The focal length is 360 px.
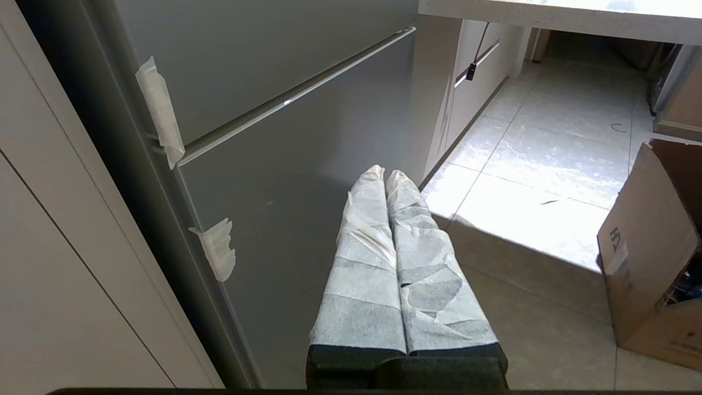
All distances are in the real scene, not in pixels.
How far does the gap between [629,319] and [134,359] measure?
1192 millimetres

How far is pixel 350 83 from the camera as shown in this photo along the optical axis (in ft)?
1.948

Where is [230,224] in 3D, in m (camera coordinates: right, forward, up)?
(-0.148, 0.447, -0.033)

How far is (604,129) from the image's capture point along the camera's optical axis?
196.9 cm

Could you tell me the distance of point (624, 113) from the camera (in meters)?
2.114

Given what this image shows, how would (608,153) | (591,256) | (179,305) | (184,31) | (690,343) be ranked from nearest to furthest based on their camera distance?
(184,31) → (179,305) → (690,343) → (591,256) → (608,153)

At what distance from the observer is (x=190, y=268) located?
1.492 feet

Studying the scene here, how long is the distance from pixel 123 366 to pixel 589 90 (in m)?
2.784

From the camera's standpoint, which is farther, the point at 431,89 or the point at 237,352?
the point at 431,89

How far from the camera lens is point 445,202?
151.5cm

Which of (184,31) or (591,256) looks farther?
(591,256)

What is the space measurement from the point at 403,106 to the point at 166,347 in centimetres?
63.2

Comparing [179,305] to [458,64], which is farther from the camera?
[458,64]

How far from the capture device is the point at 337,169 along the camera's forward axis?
2.132 ft

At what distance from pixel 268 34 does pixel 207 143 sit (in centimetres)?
14.3

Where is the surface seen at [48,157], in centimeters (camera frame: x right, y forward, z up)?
(-26.2, 31.4, 3.4)

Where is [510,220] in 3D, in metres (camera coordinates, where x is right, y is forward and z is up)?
(0.632, 1.433, -0.090)

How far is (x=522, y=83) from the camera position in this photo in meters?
2.446

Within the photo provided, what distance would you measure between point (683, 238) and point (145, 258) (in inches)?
42.76

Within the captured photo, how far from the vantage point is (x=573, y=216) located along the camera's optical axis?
4.750ft

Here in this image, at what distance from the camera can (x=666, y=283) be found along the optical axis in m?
0.863

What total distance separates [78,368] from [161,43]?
367mm

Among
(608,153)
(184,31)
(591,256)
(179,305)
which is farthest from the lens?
(608,153)
